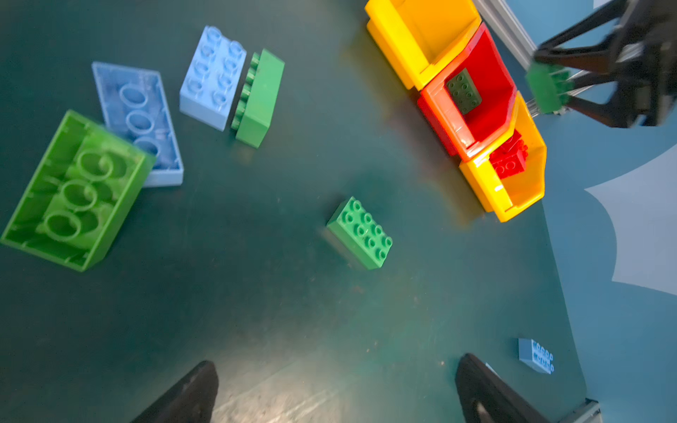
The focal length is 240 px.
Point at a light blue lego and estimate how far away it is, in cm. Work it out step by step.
Position in the image: (212, 77)
Edges: (198, 119), (226, 38)
Size in pixels = sqrt((226 - 198)**2 + (119 - 38)**2) = 86 px
True size ~ 6.6 cm
Distance from the camera = focal length * true size / size in pixels = 240 * 6.6 / 86 = 18.4 cm
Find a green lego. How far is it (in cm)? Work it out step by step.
Position in the image: (353, 226)
Edges: (337, 208), (385, 258)
Size in pixels = sqrt((385 - 337)**2 + (258 - 208)**2) = 69 px
True size ~ 6.6 cm
Distance from the camera = focal length * true size / size in pixels = 240 * 6.6 / 69 = 23.0 cm
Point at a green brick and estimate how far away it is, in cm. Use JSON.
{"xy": [255, 109], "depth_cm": 17.5}
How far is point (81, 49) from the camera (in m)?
0.152
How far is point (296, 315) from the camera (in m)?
0.194
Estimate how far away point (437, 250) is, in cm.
31.8
